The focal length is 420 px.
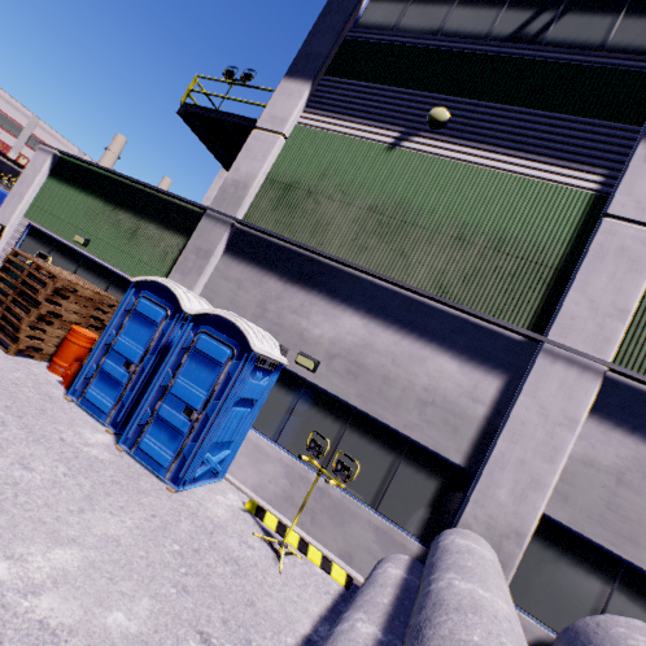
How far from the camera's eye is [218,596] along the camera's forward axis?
15.9 ft

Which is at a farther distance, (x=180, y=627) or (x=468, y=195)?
(x=468, y=195)

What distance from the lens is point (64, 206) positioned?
1240 centimetres

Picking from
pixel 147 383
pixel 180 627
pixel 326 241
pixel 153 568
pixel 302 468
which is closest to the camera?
pixel 180 627

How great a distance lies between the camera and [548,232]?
8.02 m

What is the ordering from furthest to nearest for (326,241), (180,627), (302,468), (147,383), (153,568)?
(326,241) > (302,468) > (147,383) > (153,568) > (180,627)

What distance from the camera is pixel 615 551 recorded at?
658 cm

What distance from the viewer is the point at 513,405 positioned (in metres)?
7.27

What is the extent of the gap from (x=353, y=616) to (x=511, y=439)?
405cm

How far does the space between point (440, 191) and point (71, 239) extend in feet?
34.4

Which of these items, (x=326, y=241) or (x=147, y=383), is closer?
(x=147, y=383)

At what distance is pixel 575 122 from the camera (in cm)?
841

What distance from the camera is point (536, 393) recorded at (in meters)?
7.20

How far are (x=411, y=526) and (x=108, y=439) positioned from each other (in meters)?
5.56

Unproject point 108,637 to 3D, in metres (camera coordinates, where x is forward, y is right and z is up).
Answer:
(3.49, -1.85, -2.69)

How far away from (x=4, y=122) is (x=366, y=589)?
70.3m

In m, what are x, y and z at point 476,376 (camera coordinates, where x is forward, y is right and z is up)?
(7.72, 2.72, -0.95)

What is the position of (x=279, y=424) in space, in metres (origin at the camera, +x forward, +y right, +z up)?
(8.67, -0.93, -2.11)

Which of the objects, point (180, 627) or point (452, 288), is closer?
point (180, 627)

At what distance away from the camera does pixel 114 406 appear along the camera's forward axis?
754 cm

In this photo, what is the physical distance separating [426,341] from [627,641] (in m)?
4.72

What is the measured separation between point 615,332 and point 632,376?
0.72m

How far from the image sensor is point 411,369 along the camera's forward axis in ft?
26.5
